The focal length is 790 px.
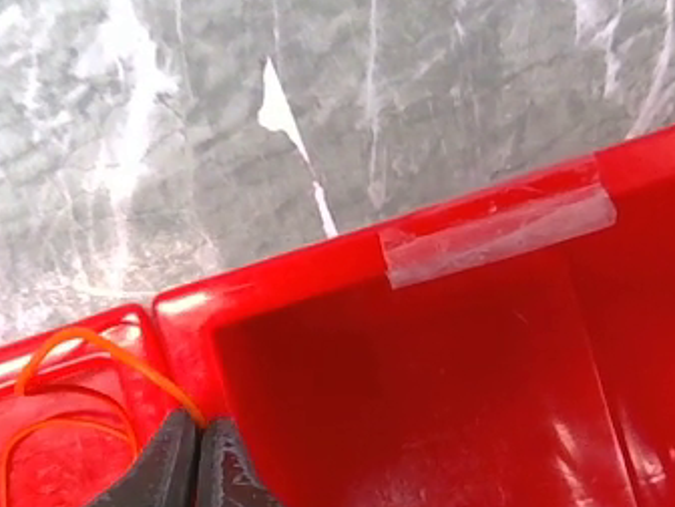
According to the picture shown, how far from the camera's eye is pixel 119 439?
231 millimetres

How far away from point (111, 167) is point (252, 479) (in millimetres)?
153

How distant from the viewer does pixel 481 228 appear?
0.160 m

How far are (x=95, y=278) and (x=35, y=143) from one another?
0.146ft

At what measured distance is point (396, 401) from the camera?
0.778 feet

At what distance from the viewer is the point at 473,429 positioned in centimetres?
23.9

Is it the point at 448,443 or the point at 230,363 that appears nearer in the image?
the point at 230,363

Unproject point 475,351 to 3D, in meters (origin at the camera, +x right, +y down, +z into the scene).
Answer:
(0.040, 0.029, 0.239)

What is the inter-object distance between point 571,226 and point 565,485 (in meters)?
0.113

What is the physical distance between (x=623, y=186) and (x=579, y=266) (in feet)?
0.255

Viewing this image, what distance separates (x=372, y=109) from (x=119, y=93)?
0.247ft

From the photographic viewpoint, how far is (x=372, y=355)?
23.7 cm

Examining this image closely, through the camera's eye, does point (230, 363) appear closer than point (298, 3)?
Yes

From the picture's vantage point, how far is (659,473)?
23.5cm

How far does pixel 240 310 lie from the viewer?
15.8 centimetres

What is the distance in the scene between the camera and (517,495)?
240 millimetres

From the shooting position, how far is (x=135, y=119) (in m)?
0.235

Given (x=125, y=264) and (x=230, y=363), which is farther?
(x=125, y=264)

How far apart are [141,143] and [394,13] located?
0.084 meters

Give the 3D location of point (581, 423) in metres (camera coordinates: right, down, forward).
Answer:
(0.072, 0.051, 0.242)

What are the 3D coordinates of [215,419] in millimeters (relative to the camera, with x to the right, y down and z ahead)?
(-21, 29, 135)
